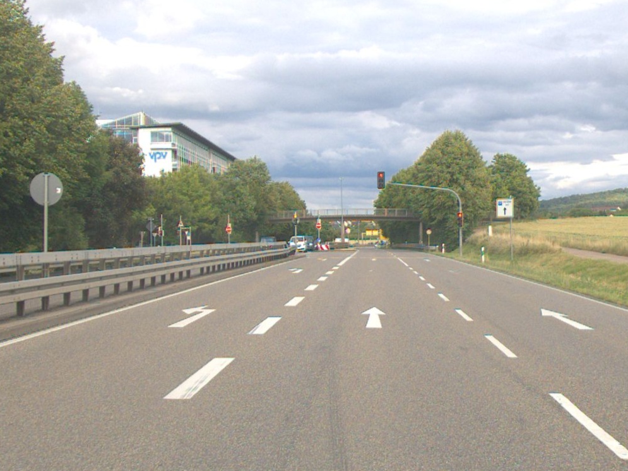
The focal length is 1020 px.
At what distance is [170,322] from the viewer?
18092 millimetres

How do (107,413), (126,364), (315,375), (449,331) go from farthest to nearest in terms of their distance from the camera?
(449,331)
(126,364)
(315,375)
(107,413)

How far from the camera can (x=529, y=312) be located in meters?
20.4

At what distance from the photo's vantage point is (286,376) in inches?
435

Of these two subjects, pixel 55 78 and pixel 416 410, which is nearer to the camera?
pixel 416 410

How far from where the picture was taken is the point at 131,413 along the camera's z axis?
885 cm

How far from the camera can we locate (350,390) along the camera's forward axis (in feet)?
32.6

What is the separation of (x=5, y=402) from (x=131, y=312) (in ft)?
36.4

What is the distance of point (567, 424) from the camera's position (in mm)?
8220

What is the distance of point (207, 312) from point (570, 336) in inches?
302

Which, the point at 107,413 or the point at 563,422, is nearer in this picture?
the point at 563,422

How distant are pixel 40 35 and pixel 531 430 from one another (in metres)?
45.8

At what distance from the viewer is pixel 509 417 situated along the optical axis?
8.39 meters

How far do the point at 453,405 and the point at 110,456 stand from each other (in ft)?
11.0

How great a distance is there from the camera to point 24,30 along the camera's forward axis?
159 ft

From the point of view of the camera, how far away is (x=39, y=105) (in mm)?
48959

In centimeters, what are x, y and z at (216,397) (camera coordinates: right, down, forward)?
(-91, 145, 963)

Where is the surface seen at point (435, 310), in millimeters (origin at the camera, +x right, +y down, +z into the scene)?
(2508, 1479, 20892)

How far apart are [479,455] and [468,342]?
7.59 meters

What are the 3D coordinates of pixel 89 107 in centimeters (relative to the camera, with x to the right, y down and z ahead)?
(-1243, -679, 5769)

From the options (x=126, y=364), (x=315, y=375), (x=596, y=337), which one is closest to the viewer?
(x=315, y=375)

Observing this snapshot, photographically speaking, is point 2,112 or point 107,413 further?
point 2,112

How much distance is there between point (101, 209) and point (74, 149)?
2234cm
